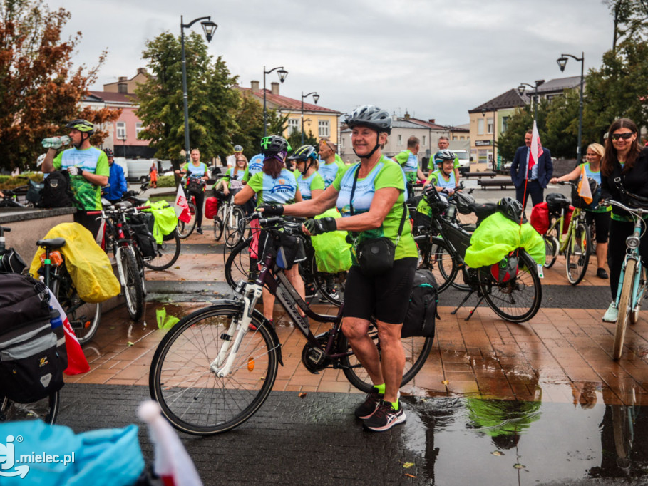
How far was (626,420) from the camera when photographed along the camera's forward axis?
3958mm

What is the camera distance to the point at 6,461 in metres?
1.34

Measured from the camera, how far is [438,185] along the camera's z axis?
31.9 feet

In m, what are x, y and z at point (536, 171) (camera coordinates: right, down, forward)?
(3.65, -1.23, 10.79)

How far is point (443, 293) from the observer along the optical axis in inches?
309

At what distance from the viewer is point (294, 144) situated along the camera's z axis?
56.6 m

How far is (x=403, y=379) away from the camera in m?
4.50

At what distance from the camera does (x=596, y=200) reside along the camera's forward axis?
869cm

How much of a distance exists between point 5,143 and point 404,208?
716 inches

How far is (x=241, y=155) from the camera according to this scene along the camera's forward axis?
50.6ft

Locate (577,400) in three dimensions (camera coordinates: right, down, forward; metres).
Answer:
(1.73, 1.08, 4.29)

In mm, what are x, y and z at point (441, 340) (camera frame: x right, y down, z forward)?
(1094, 905, 5835)

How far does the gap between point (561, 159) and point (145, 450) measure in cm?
5255

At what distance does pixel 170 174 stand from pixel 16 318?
4874 cm

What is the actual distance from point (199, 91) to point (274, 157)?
34878 mm

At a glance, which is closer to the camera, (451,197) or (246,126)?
(451,197)

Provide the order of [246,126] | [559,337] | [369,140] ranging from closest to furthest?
[369,140]
[559,337]
[246,126]

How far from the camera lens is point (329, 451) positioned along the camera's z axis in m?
3.56

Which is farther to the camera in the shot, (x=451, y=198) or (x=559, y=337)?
(x=451, y=198)

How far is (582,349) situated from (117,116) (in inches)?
801

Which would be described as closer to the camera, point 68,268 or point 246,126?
point 68,268

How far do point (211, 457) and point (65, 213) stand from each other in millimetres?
4198

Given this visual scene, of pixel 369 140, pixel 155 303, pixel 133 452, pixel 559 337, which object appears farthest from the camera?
pixel 155 303
